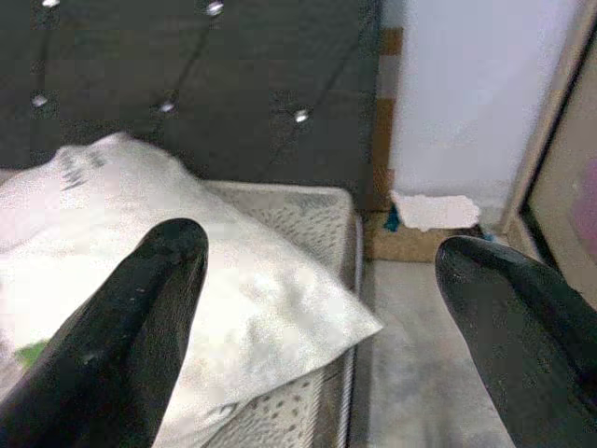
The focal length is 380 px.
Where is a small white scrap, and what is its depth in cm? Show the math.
Position in the image: (422, 212)
Opposite edges: (397, 210), (478, 215)
Span in the image = √((478 - 397)² + (215 - 210)²) = 81 px
Physical span ≈ 24.0 cm
Distance from the camera = focal length · physical span / span in the image = 380 · 24.0 / 81 = 112.6 cm
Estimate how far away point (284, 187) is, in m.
0.817
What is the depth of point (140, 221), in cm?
46.3
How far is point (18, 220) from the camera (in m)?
0.529
